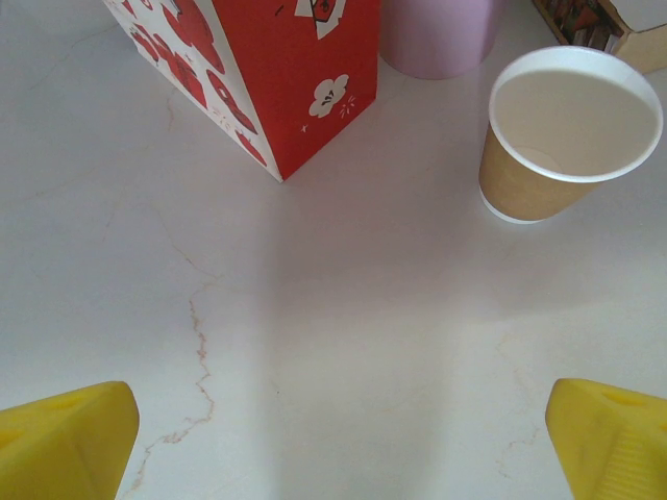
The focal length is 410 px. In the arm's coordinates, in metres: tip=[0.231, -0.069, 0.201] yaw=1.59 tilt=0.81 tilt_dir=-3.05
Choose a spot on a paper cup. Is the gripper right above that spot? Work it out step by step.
Paper cup: at (568, 130)
Spot straight below the gripper: (363, 403)
Gap right in the picture ≈ 0.143 m
Gap up in the picture ≈ 0.167 m
Picture right, in the arm's axes = (cos(yaw), sin(yaw)) = (cos(1.59), sin(1.59)) = (-0.019, 1.000)
Picture up, in the arm's axes = (-sin(yaw), cos(yaw)) = (-1.000, -0.019)
Move = gap right · picture right + gap up · picture up = 0.143 · (-0.019, 1.000) + 0.167 · (-1.000, -0.019) = (-0.170, 0.140) m
New position = tip + move = (0.231, -0.069) + (-0.170, 0.140) = (0.061, 0.071) m
Length of the move = √((-0.170)² + 0.140²) = 0.220 m
Lined up (within 0.02 m)? 0.220 ≥ 0.02, so no
